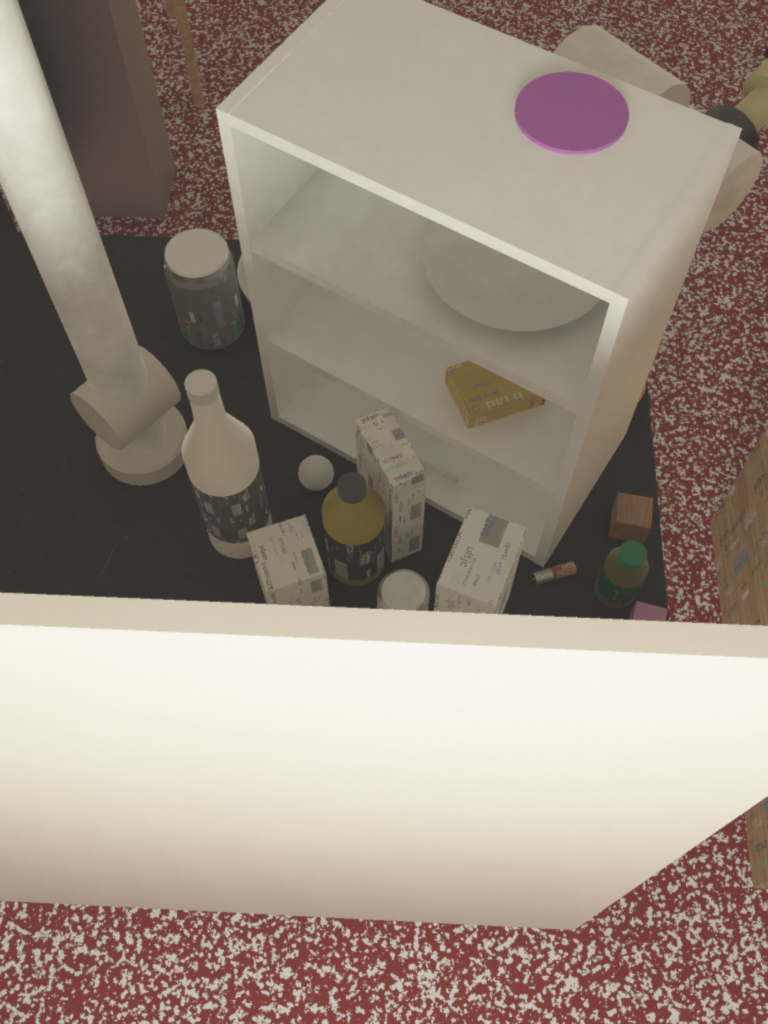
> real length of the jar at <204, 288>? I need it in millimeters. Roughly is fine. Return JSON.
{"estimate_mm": 156}
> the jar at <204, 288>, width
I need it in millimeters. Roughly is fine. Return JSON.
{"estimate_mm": 82}
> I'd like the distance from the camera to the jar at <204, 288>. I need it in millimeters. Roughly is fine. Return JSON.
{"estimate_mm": 1235}
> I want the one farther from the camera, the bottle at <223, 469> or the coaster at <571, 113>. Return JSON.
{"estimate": "bottle"}
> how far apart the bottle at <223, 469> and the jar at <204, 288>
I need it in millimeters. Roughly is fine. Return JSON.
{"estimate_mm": 310}
